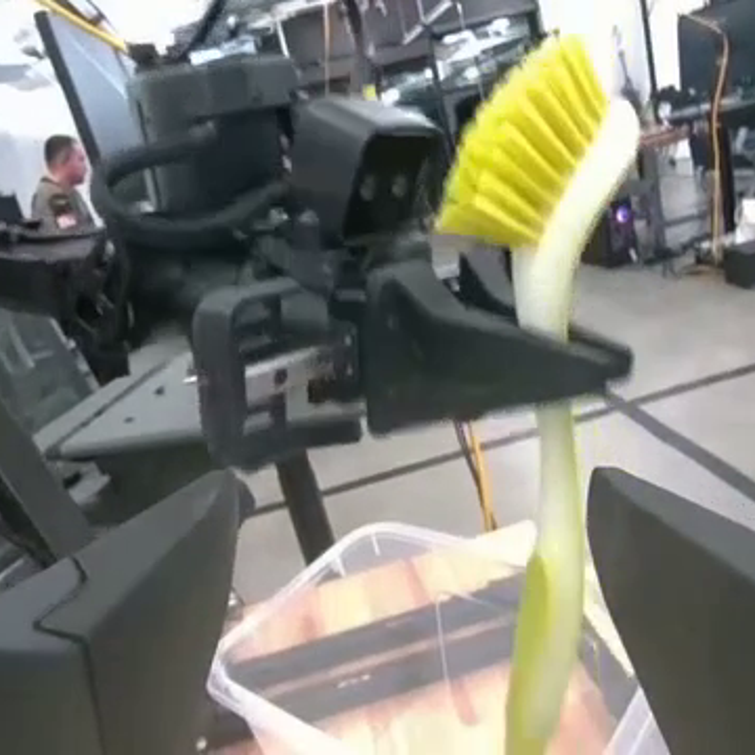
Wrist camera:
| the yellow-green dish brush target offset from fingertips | Right: 0.048 m, up: 0.049 m, forward: 0.121 m. |
